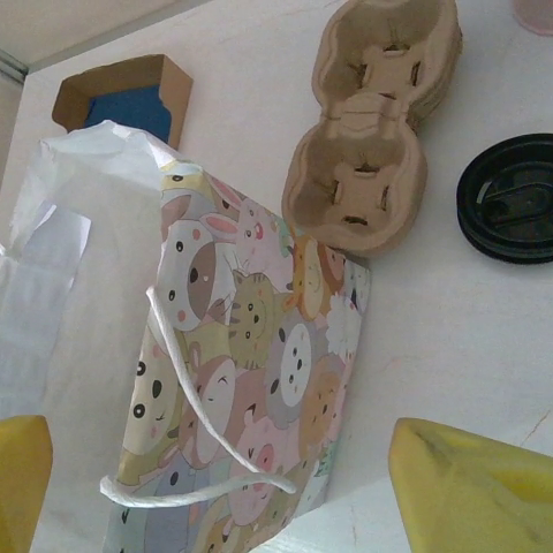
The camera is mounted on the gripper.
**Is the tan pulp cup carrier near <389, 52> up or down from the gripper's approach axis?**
up

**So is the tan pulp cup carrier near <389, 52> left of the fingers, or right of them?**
right

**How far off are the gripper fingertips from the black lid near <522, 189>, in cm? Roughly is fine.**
roughly 34 centimeters

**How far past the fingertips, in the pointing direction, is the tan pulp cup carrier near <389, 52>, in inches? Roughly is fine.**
roughly 15 inches

